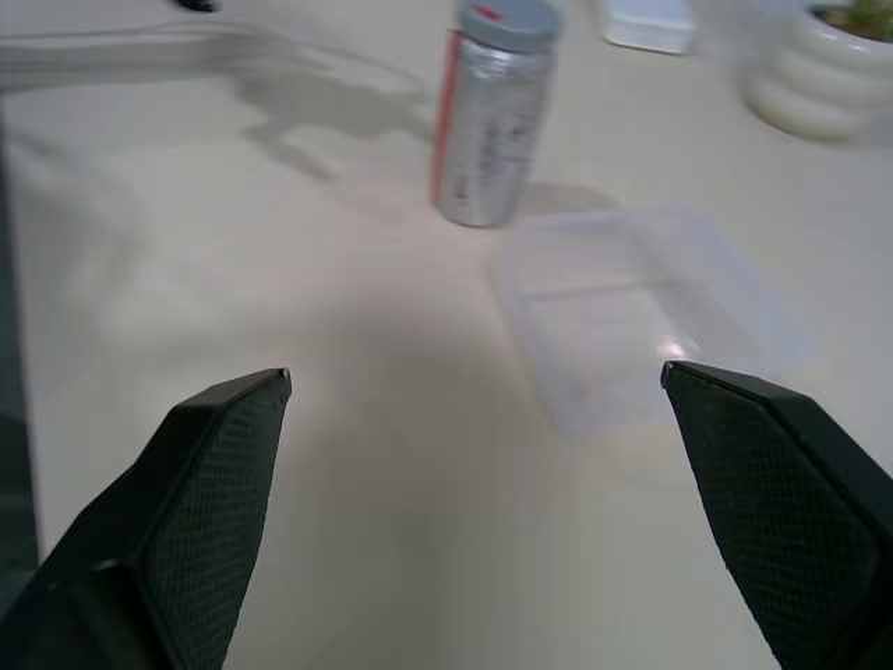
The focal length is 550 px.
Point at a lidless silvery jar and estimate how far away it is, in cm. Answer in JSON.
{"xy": [500, 59], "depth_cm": 25.0}
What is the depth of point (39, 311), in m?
0.248
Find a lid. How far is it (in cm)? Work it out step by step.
Pixel: (507, 24)
Edges: (459, 26), (560, 26)
Apparent span = 560 - 459 = 101 px
Real span: about 4.6 cm
Depth = focal length * real span / apparent span = 550 * 4.6 / 101 = 25.0 cm
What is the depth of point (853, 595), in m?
0.058
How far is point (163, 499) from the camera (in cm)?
6.0
